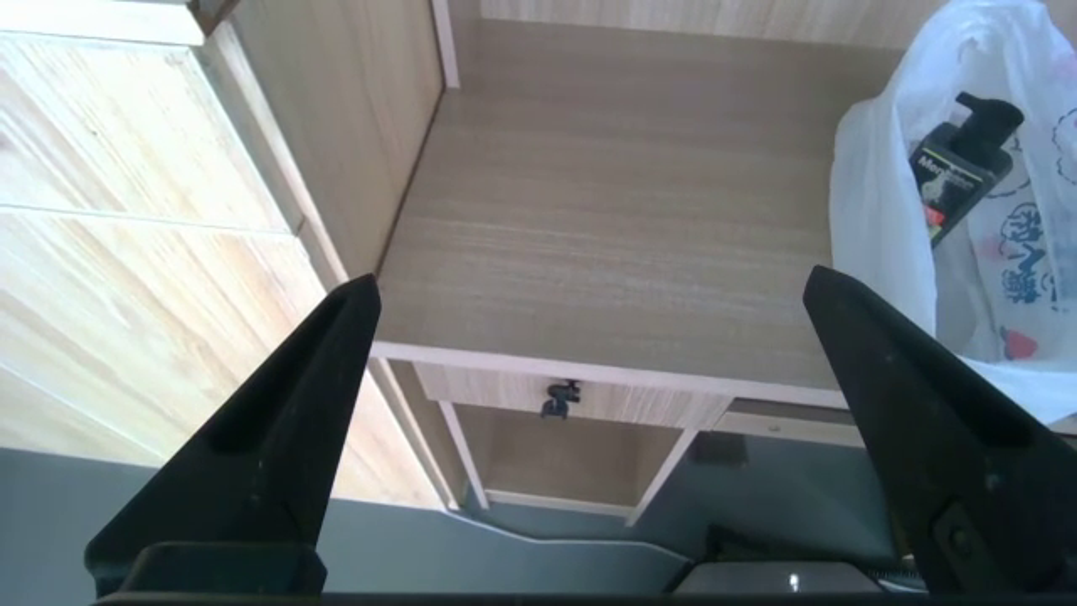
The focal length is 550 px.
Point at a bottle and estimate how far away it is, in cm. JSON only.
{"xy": [960, 159], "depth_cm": 42.0}
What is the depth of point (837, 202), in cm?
49.9
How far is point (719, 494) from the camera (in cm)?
106.5
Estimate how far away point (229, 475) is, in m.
0.08
